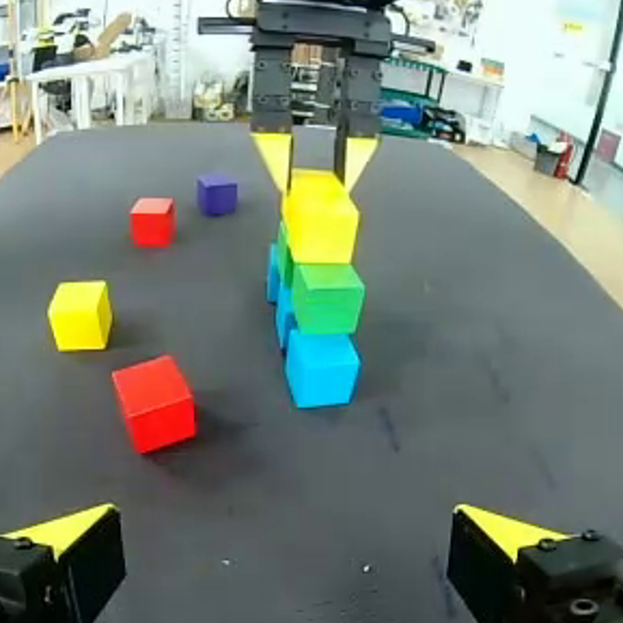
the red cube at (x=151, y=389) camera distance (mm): 196
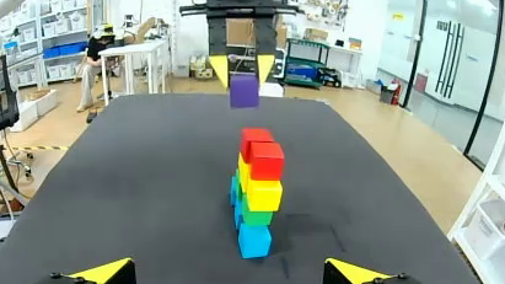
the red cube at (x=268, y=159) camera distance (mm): 251
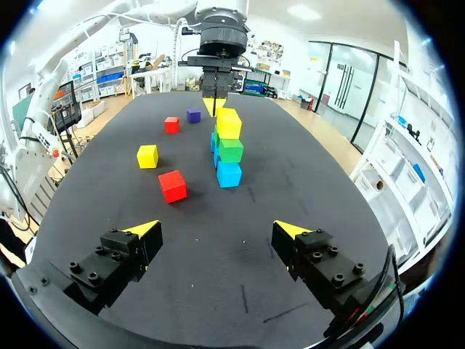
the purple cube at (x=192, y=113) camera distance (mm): 384
